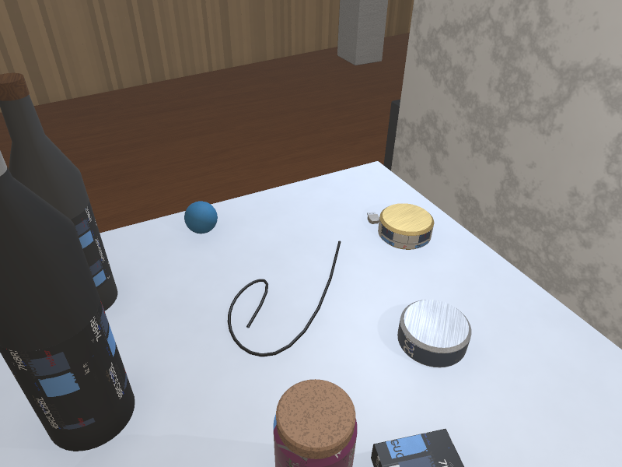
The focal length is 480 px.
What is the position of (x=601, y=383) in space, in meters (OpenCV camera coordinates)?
(0.337, 0.174, 0.556)

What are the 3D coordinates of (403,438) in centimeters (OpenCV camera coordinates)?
(9.1, 20.0, 46.9)

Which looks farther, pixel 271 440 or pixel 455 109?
pixel 455 109

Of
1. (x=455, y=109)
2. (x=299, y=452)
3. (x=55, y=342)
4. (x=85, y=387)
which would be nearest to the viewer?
(x=299, y=452)

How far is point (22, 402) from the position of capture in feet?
1.72

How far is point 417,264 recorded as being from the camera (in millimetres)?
718

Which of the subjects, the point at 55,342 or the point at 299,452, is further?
the point at 55,342

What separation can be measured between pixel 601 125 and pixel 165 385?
1.986ft

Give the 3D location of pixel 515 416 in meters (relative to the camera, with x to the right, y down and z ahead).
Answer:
(0.222, 0.198, 0.521)

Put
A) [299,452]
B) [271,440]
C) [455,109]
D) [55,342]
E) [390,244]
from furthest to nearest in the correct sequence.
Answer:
1. [455,109]
2. [390,244]
3. [271,440]
4. [55,342]
5. [299,452]

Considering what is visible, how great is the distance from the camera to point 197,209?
0.74m

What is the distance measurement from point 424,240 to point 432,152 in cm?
22.2

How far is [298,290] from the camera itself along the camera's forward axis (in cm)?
66.9

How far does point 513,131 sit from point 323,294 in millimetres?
370

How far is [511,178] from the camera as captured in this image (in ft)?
2.42

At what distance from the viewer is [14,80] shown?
463 mm

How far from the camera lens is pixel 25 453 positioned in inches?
18.85

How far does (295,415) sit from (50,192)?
0.35 metres

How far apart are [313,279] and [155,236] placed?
0.883 feet

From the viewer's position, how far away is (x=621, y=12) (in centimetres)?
53.4

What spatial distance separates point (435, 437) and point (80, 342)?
0.34 m

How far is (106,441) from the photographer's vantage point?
1.601 ft
